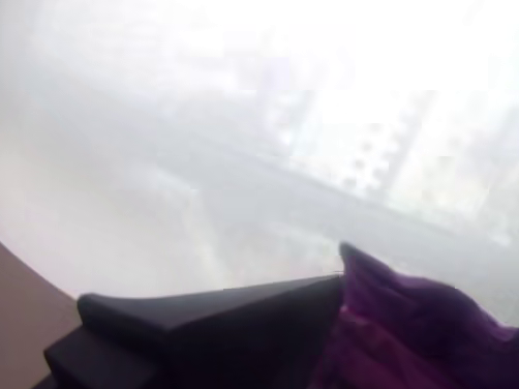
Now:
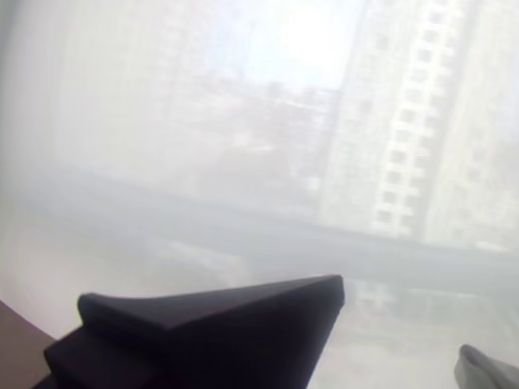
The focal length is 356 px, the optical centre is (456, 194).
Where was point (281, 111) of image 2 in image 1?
[268, 58]
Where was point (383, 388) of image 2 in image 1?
hidden
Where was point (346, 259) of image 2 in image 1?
[303, 220]
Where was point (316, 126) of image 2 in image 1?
[299, 80]
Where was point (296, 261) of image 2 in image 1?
[253, 212]
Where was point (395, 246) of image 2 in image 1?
[354, 216]
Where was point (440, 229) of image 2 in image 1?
[403, 207]
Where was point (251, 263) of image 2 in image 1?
[210, 207]
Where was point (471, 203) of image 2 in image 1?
[439, 186]
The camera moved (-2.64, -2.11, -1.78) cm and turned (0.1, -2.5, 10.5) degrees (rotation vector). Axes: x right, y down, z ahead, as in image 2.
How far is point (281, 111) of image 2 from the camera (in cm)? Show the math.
Match in image 1: (268, 58)
Lens distortion: too large to triangulate
Depth by eye: about 45.1 cm
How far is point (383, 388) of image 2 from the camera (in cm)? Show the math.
Match in image 1: hidden, so can't triangulate
Depth by eye: about 48.4 cm
